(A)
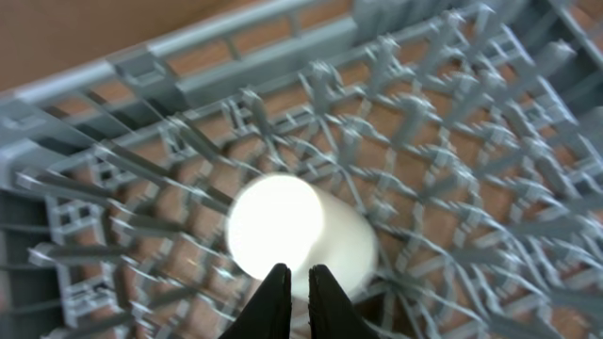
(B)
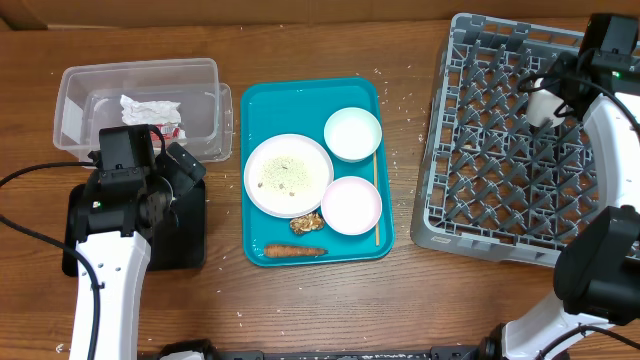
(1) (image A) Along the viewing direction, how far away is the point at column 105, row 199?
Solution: 27.3 centimeters
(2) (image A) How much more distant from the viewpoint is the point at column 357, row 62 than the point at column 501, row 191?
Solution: 4.1 centimeters
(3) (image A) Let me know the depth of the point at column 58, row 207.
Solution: 28.0 centimeters
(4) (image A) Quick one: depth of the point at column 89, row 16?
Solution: 28.1 centimeters
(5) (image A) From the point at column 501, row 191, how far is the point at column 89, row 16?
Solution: 40.8 centimeters
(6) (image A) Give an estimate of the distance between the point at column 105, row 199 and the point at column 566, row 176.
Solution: 40.7 centimeters
